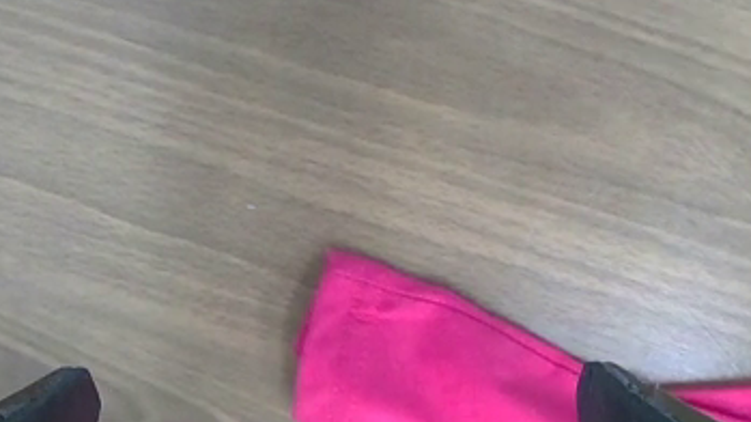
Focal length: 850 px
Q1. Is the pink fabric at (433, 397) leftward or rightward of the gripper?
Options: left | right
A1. right

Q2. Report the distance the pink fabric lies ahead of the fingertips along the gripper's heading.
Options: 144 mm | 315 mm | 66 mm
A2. 66 mm

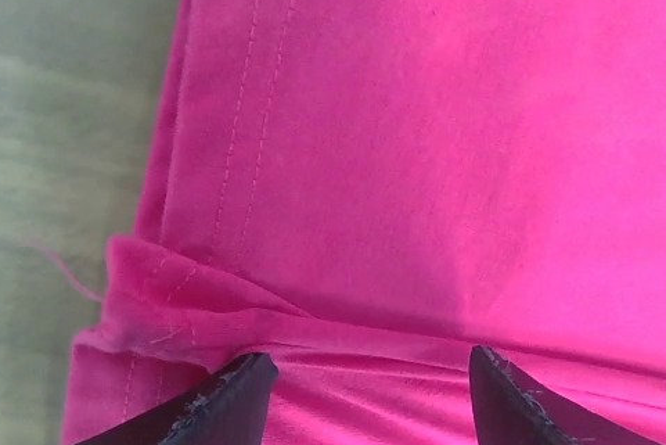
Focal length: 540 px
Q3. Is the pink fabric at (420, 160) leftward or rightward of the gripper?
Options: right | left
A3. right

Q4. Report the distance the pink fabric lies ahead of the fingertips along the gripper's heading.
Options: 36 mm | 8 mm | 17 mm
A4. 36 mm

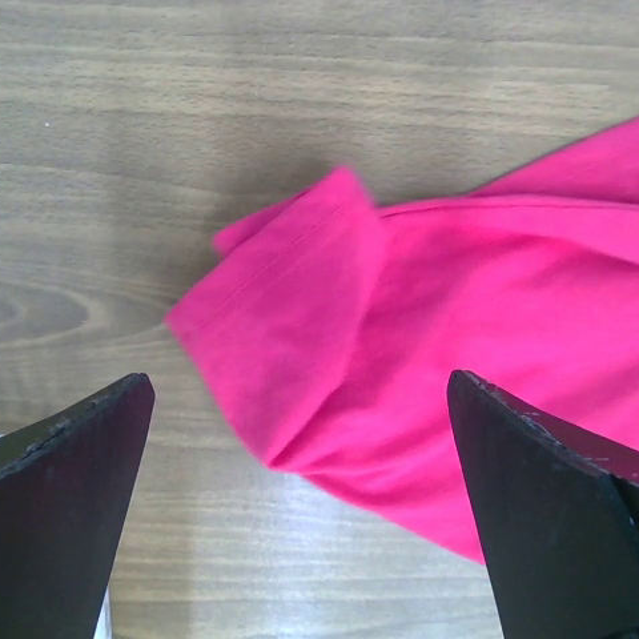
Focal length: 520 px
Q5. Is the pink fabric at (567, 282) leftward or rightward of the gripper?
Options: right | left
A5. right

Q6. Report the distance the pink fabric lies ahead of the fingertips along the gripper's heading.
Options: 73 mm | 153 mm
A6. 73 mm

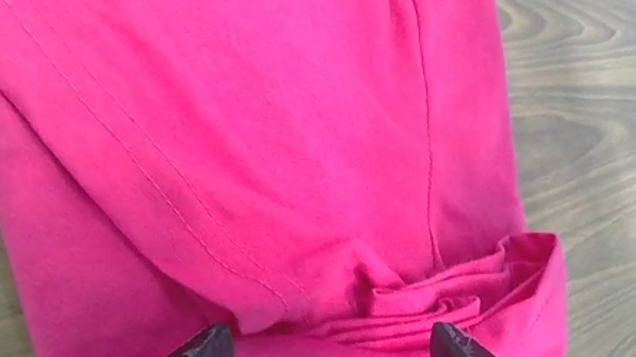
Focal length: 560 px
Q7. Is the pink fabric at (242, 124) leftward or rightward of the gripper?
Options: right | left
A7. left

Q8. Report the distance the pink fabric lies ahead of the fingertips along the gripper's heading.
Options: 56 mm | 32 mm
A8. 56 mm

